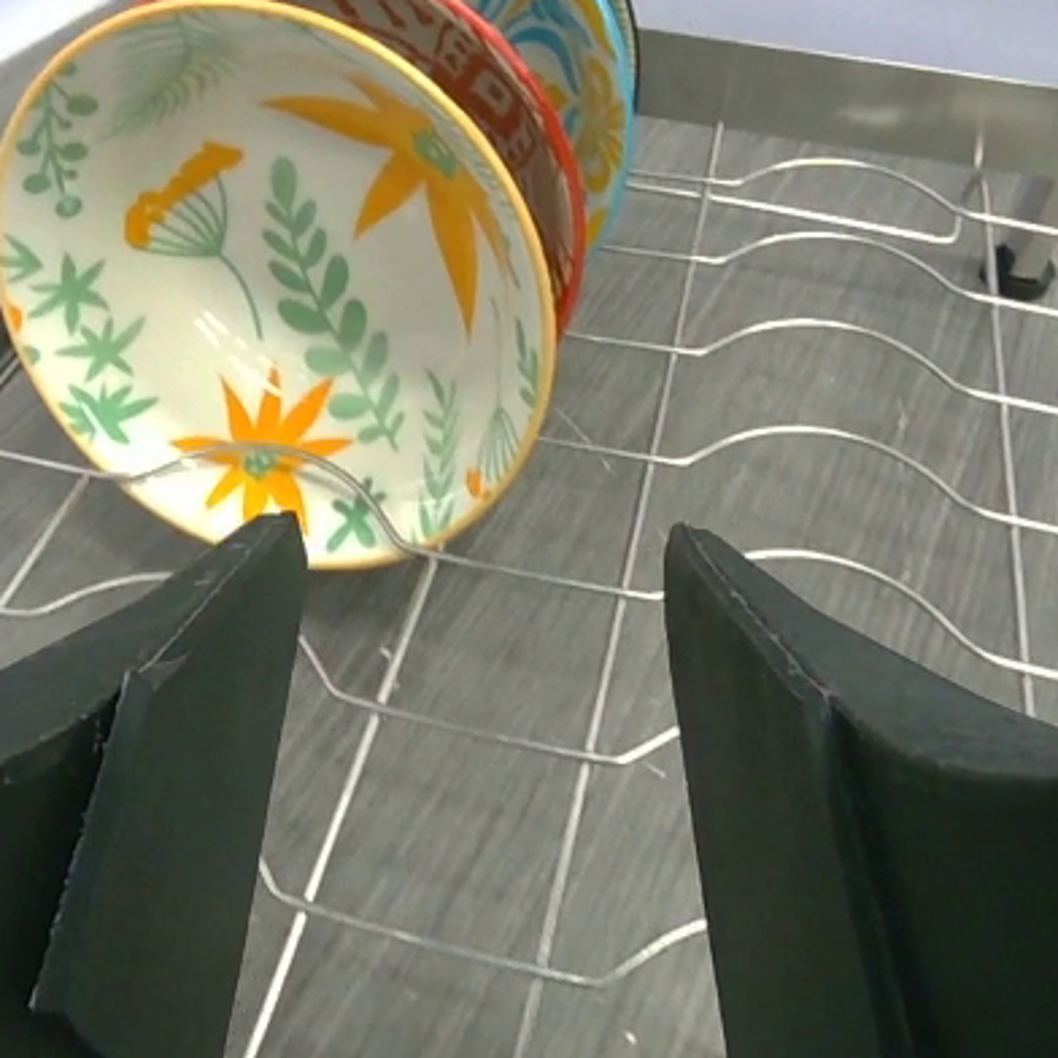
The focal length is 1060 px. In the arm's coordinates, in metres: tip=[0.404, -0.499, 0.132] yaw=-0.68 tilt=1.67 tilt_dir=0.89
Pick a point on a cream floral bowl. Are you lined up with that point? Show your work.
Cream floral bowl: pixel (271, 271)
Where the gripper would land if it went straight down: (478, 864)
Error right in the picture ≈ -0.049 m
Error up in the picture ≈ 0.102 m
Picture right, in the arm's axes = (cos(yaw), sin(yaw)) = (cos(-0.68), sin(-0.68)) = (0.778, -0.629)
Picture up, in the arm's axes = (-sin(yaw), cos(yaw)) = (0.629, 0.778)
Move = error right · picture right + error up · picture up = -0.049 · (0.778, -0.629) + 0.102 · (0.629, 0.778) = (0.026, 0.110) m
New position = tip + move = (0.404, -0.499) + (0.026, 0.110) = (0.430, -0.389) m
Distance to move = √(0.026² + 0.110²) = 0.113 m
Lined up (within 0.02 m)? 0.113 ≥ 0.02, so no
